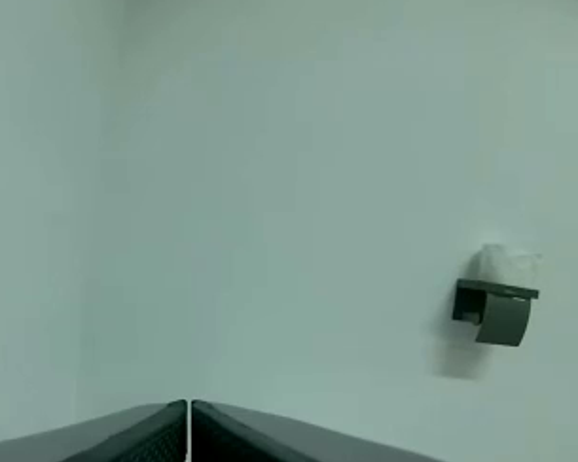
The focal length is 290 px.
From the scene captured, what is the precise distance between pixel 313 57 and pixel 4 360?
1.145 m

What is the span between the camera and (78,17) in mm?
596

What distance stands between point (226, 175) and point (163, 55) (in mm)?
483

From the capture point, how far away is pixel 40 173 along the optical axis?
1.732 feet

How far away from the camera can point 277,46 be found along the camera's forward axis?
2.645 feet

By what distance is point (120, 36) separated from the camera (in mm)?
808

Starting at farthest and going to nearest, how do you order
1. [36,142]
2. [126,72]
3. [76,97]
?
[126,72] → [76,97] → [36,142]

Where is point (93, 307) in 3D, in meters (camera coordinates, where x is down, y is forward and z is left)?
(0.233, 0.718, 0.589)

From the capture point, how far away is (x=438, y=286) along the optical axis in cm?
73.7

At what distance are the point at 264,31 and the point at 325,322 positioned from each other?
0.856 metres

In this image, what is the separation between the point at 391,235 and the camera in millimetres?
749

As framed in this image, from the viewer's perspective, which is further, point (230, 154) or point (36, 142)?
point (230, 154)

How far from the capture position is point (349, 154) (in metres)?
0.770

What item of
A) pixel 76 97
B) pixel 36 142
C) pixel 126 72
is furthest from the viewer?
pixel 126 72

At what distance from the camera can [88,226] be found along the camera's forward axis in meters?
0.720

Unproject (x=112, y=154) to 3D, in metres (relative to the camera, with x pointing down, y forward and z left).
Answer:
(-0.259, 0.775, 0.533)

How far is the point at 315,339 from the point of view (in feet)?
2.356

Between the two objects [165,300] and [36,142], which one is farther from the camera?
[165,300]

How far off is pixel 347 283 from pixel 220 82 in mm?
660

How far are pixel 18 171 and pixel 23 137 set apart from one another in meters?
0.087

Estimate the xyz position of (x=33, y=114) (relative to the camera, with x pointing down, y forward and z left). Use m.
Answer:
(-0.310, 0.489, 0.581)

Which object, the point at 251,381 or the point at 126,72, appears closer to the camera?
the point at 251,381

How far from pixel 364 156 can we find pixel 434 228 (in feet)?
0.828
